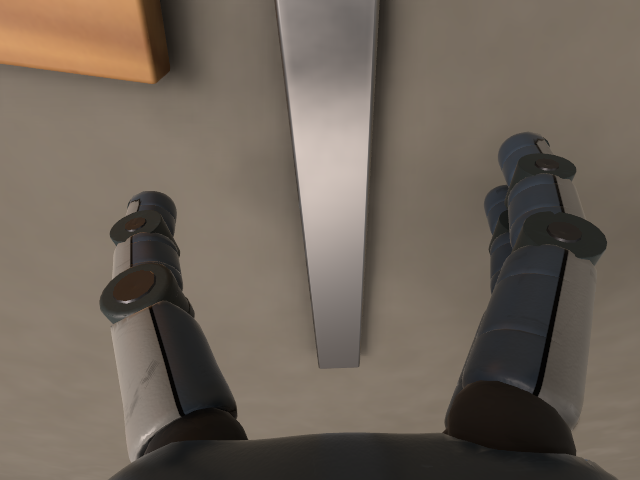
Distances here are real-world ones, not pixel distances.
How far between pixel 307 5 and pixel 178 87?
0.213 feet

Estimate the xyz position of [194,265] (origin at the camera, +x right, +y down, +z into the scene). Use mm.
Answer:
(-81, 16, 212)

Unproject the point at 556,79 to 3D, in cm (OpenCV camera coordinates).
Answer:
(10.0, -6.8, 13.9)

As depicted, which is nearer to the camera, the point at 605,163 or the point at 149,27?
the point at 149,27

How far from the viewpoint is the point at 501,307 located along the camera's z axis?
0.192ft

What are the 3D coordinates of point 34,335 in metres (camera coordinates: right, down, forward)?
(-0.230, 0.077, 0.264)

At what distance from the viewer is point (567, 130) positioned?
0.504ft

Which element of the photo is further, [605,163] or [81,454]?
[81,454]

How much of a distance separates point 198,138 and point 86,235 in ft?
0.33

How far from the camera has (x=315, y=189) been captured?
15.6 cm

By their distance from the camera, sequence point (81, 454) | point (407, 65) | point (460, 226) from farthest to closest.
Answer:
1. point (81, 454)
2. point (460, 226)
3. point (407, 65)

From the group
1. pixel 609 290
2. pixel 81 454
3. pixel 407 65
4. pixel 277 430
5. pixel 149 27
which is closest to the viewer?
pixel 149 27

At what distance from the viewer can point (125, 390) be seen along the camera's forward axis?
6.3 cm

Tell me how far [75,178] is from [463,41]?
191 millimetres

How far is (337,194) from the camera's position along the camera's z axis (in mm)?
158

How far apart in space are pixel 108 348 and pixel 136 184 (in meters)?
0.18

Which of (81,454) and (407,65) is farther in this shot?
(81,454)

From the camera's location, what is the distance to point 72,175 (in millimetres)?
167

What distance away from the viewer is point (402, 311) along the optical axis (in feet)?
0.81

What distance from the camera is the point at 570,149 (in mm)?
160

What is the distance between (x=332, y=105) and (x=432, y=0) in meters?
0.05

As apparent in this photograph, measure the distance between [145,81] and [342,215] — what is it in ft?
0.33

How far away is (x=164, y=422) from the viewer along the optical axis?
0.06m
